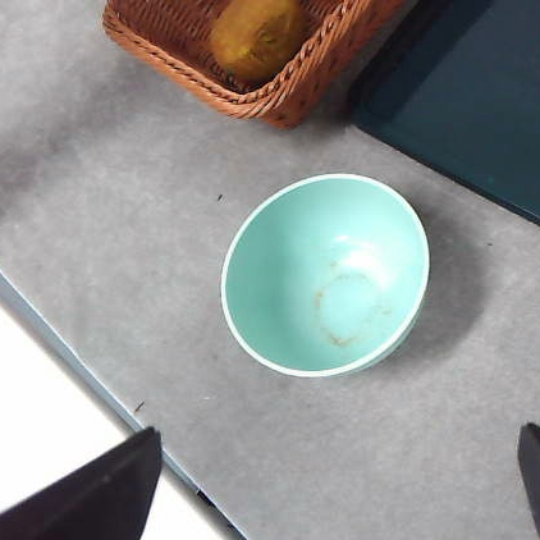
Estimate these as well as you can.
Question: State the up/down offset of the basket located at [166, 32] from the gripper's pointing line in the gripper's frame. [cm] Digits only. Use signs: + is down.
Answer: -10.8

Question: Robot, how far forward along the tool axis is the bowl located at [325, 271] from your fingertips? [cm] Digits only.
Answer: 24.8

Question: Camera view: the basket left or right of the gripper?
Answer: left

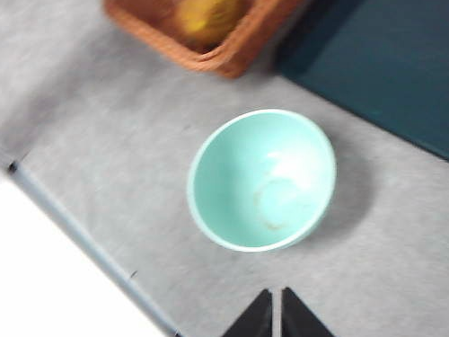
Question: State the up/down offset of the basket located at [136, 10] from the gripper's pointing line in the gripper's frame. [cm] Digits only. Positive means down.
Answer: -11.0

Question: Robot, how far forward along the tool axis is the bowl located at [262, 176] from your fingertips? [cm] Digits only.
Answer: 25.0

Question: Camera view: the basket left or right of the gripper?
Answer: left

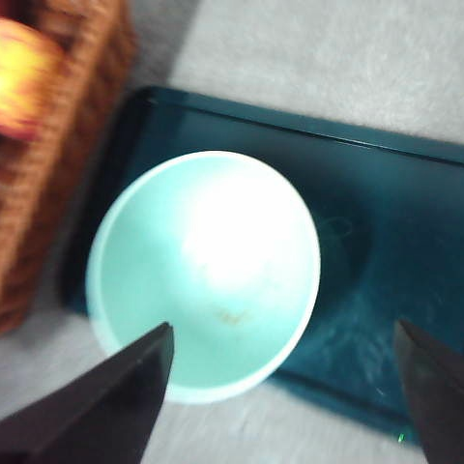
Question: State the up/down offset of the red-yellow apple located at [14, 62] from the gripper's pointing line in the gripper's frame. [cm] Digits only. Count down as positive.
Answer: -7.2

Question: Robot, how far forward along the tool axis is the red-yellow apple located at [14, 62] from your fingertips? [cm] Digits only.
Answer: 16.8

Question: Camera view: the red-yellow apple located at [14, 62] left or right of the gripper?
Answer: left

